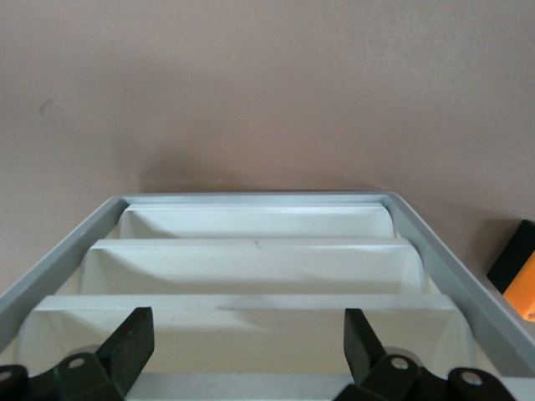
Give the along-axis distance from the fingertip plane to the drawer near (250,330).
0.027 m from the fingertips.
